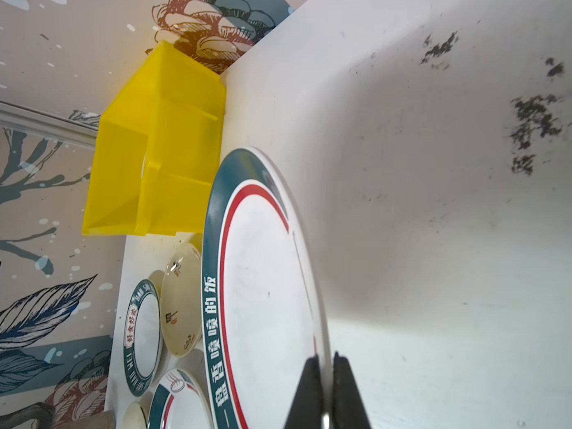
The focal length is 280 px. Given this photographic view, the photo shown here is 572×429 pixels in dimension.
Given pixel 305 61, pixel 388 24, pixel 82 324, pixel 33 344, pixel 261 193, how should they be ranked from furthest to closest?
1. pixel 82 324
2. pixel 33 344
3. pixel 305 61
4. pixel 388 24
5. pixel 261 193

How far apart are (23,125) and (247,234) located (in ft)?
2.553

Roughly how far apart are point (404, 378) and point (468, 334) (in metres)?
0.056

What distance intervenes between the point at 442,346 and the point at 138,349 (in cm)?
56.8

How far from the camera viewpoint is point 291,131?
1.059 feet

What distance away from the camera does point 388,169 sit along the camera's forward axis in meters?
0.220

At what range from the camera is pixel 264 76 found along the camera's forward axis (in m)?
0.382

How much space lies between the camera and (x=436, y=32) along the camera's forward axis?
0.203 metres

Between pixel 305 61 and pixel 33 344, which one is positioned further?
pixel 33 344

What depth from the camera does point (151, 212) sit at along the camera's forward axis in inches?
14.40

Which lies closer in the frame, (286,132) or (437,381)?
(437,381)

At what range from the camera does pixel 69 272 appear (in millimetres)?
743

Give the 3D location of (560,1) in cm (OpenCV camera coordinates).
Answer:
(16.7, -12.2, 14.4)

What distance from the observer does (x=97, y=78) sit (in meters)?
0.575

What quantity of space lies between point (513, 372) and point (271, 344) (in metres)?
0.141

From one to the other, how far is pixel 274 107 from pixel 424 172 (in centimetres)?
21.8

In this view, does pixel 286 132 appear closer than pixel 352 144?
No

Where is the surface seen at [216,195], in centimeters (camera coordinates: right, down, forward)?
(-4.7, -1.3, 20.5)

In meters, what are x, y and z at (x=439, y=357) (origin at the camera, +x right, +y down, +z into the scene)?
(0.103, 0.090, 0.172)

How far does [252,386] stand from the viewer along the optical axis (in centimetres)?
18.3

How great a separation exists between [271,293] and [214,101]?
0.352 metres

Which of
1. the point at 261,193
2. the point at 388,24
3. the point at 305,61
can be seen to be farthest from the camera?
the point at 305,61

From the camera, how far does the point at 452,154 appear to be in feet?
0.597
